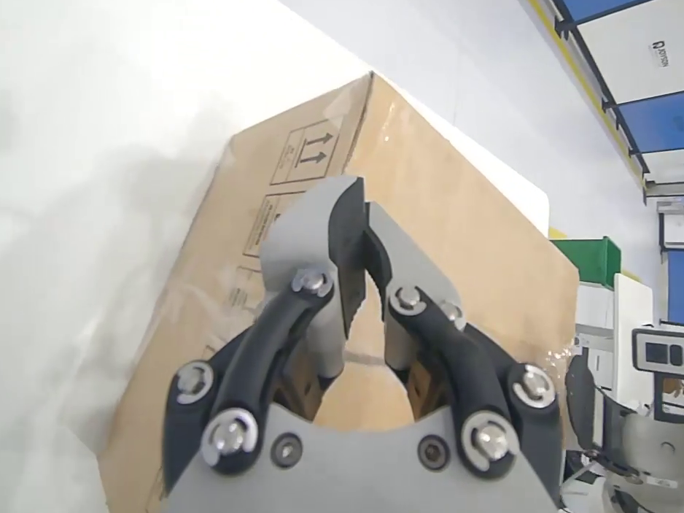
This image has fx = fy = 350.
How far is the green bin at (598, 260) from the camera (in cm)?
176.7
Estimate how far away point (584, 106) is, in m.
3.05
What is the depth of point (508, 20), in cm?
211.8
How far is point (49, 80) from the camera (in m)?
0.20
